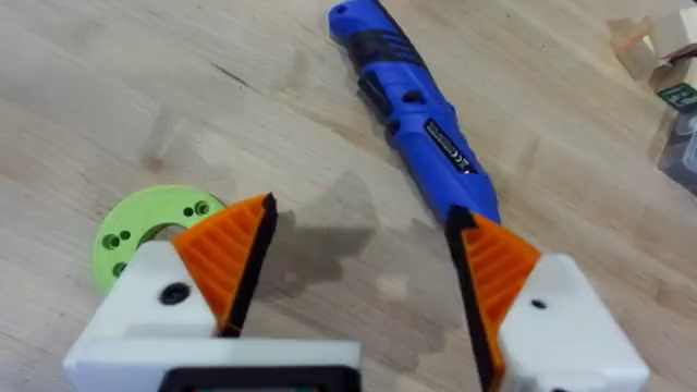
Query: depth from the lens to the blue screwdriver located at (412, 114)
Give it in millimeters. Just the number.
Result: 283
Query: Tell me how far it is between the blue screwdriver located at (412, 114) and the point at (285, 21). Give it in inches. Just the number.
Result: 5.0
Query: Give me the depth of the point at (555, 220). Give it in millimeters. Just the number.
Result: 339
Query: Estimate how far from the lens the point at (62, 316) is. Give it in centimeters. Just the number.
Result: 25.6
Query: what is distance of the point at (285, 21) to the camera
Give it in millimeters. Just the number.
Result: 314
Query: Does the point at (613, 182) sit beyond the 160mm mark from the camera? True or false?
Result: true
